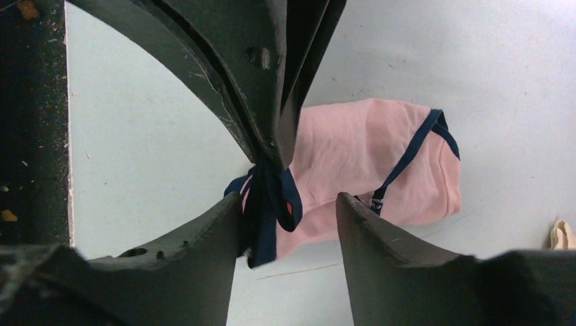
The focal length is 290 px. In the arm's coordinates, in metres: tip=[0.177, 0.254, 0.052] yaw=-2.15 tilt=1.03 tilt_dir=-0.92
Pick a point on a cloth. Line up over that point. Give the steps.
Cloth: at (377, 149)
Spot straight below the gripper: (289, 197)
Error right in the picture: about 0.074 m
Error up in the picture: about 0.031 m
Picture right, in the arm's axes = (cos(yaw), sin(yaw)) = (cos(-2.15), sin(-2.15)) = (-0.547, -0.837)
Picture up, in the arm's axes = (-sin(yaw), cos(yaw)) = (0.837, -0.547)
Move = error right * picture right + error up * picture up = 0.074 * (-0.547, -0.837) + 0.031 * (0.837, -0.547) = (-0.015, -0.079) m
New position = tip + move = (0.177, 0.254) + (-0.015, -0.079) = (0.162, 0.175) m
Length of the move = sqrt((-0.015)^2 + (-0.079)^2) = 0.080 m
Already lined up (within 0.02 m)? 0.080 >= 0.02, so no
